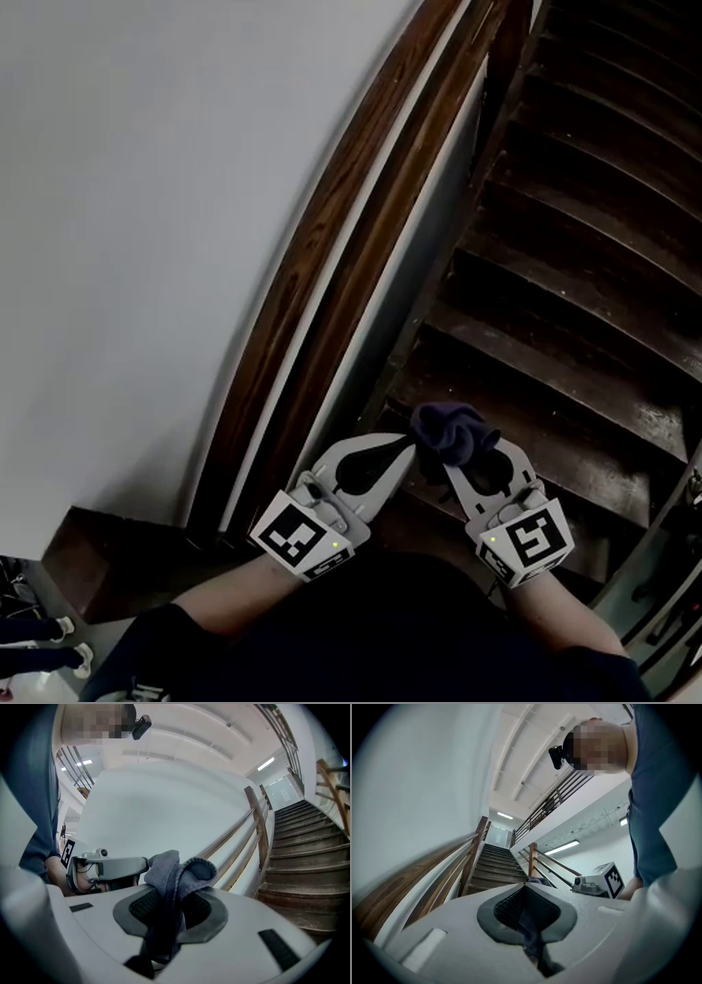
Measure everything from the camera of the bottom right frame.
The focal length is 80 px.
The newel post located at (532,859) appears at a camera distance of 1.91 meters.
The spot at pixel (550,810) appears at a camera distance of 2.23 meters.
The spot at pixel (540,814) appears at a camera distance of 2.46 meters.
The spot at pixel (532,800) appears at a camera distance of 4.82 meters.
